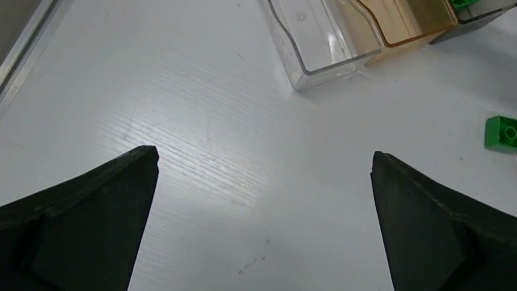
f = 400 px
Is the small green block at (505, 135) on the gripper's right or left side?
Right.

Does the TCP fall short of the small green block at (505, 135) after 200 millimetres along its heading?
No.

